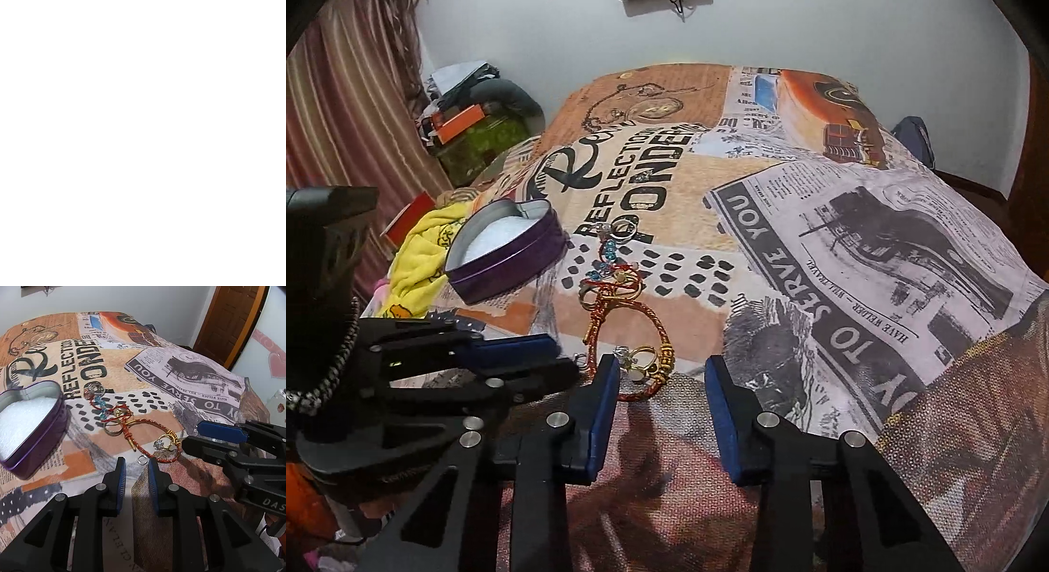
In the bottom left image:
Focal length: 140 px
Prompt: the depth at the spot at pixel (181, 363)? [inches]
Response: 10.9 inches

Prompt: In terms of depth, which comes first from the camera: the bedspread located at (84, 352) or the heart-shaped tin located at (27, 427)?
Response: The heart-shaped tin

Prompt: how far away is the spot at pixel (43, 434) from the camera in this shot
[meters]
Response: 0.089 meters

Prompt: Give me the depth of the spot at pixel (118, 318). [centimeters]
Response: 52.1 centimeters

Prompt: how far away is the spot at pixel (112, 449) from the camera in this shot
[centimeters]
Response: 13.2 centimeters

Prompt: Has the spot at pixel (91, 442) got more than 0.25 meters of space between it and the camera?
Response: No

